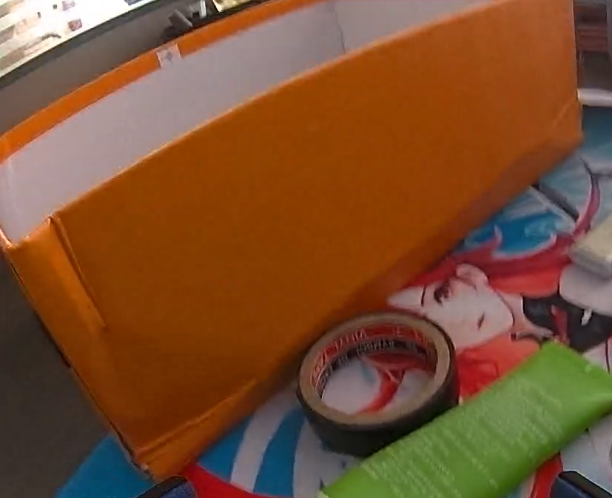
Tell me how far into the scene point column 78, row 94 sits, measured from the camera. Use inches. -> approximately 11.9 in
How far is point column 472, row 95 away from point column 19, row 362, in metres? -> approximately 0.267 m
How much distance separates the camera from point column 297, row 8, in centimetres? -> approximately 37.6 cm
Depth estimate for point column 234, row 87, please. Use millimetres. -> approximately 366 mm
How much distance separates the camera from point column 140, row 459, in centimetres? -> approximately 17.1 cm
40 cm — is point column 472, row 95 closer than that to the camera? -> yes
